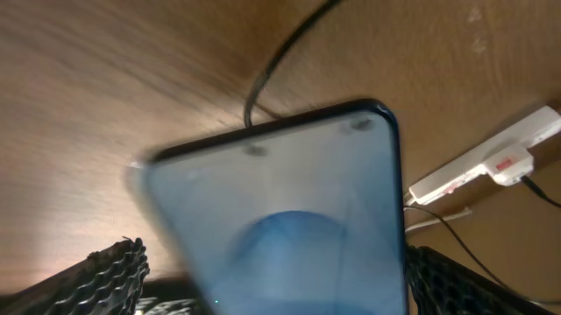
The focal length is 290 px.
If the phone were pushed toward the left edge of the photo, would it get horizontally farther from the white adapter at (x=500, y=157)? Answer: Yes.
Pulled directly away from the camera, would the white adapter lead the way ahead of the phone? Answer: Yes.
Which direction, right or left, is a sideways-moving arm going if it passes over the white adapter before the phone? Answer: Left.
Suppose both were swapped for identical balls at the same spots. Which ball would appear tinier, the white adapter or the phone? Answer: The white adapter.
